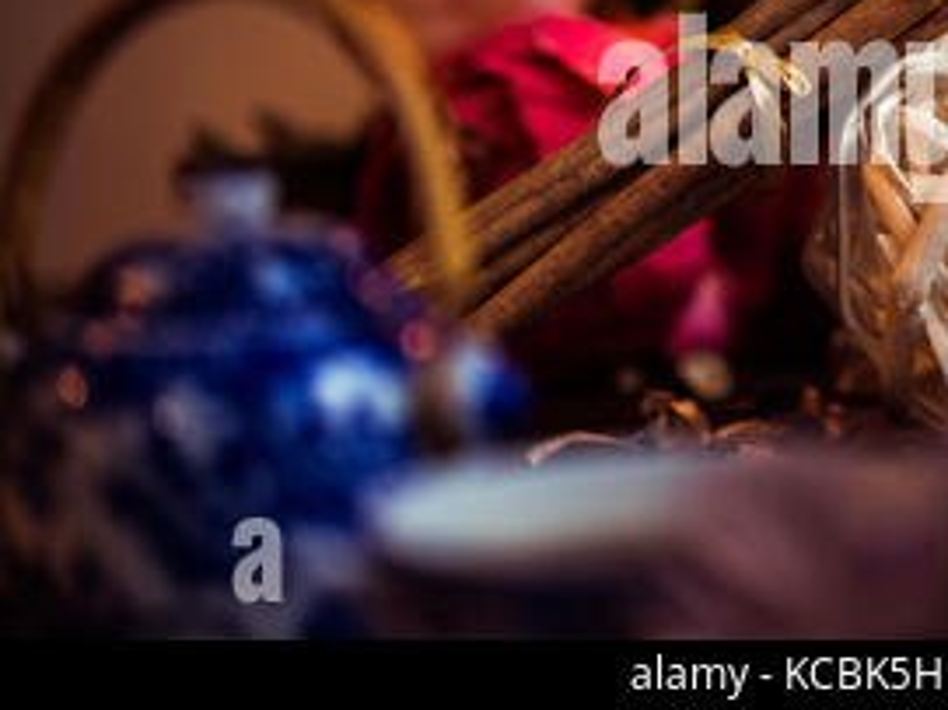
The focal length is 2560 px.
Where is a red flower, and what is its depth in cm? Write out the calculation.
Location: (533, 124)
Edges: (453, 54), (711, 348)
Apparent size = √((711 - 453)² + (348 - 54)²) = 391 px
True size ≈ 5.5 cm
Depth = focal length · true size / apparent size = 2560 · 5.5 / 391 = 36.0 cm
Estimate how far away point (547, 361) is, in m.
0.364
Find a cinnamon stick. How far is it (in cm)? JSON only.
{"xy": [585, 155], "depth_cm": 32.3}
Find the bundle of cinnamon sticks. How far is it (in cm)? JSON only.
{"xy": [669, 197], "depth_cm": 31.8}
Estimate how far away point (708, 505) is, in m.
0.236
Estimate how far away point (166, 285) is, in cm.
24.1
